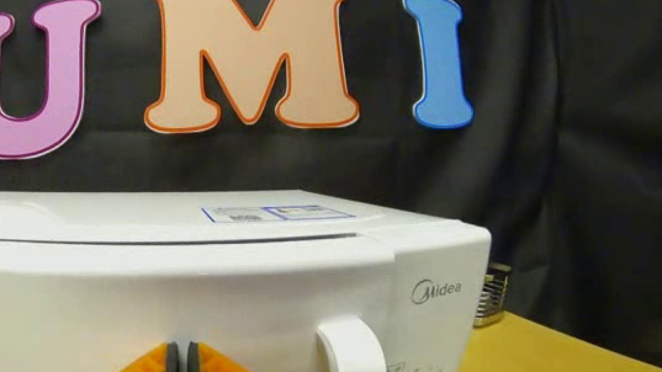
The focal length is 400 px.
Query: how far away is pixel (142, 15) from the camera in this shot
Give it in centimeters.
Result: 51 centimeters
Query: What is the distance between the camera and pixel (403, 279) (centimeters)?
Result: 17 centimeters
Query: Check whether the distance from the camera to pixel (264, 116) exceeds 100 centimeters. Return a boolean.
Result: false
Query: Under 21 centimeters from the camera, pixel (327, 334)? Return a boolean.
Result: true
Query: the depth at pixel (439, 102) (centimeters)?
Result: 72 centimeters
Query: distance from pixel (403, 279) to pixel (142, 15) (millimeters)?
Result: 576 millimeters
